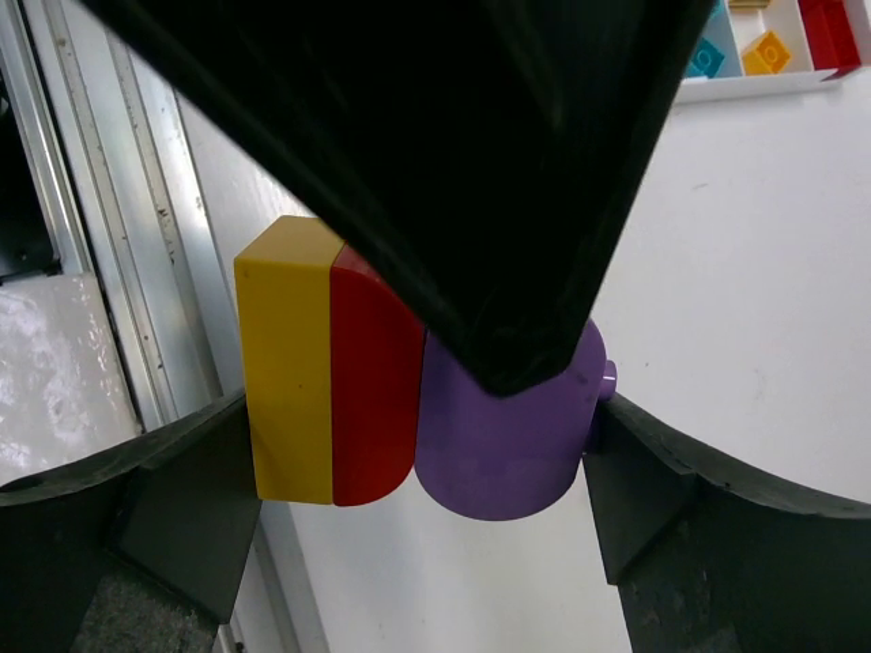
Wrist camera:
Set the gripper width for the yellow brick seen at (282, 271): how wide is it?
About 0.018 m
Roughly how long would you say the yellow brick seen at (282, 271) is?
About 0.068 m
